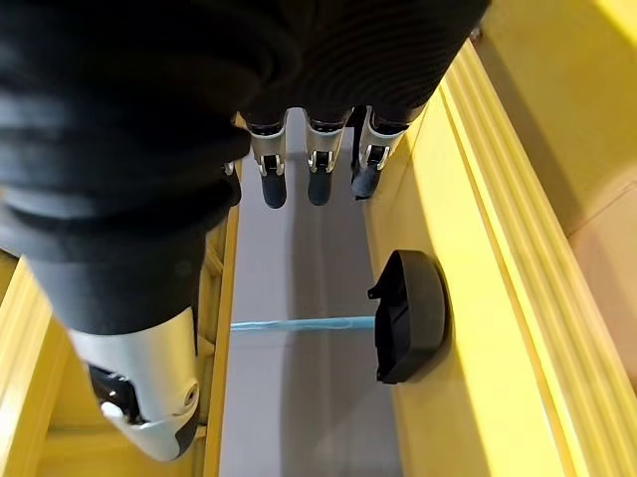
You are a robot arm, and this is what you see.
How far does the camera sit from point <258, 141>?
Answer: 149mm
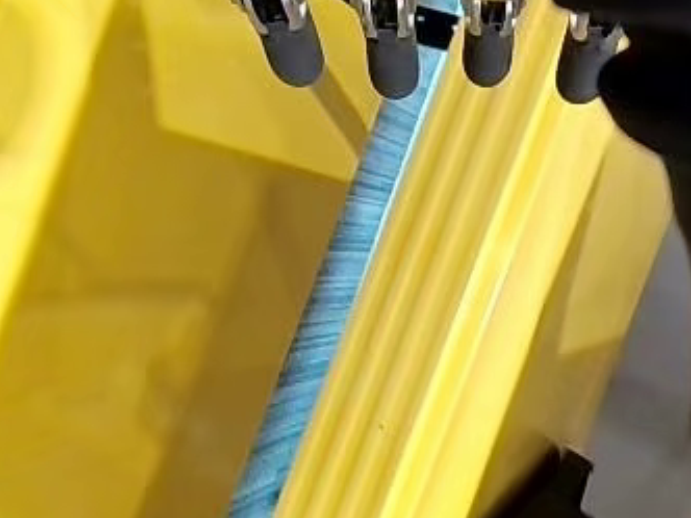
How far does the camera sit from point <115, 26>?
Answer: 475mm
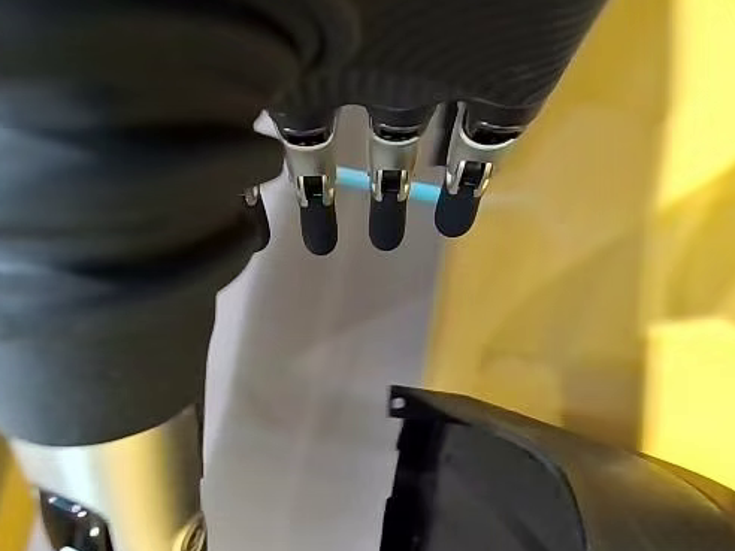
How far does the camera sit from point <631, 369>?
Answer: 180mm
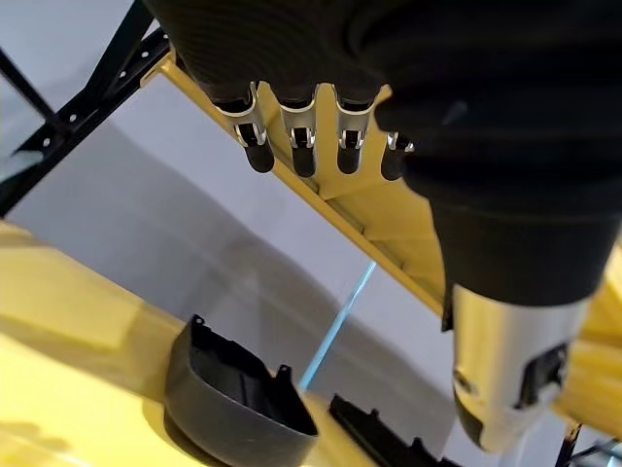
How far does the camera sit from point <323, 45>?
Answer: 66mm
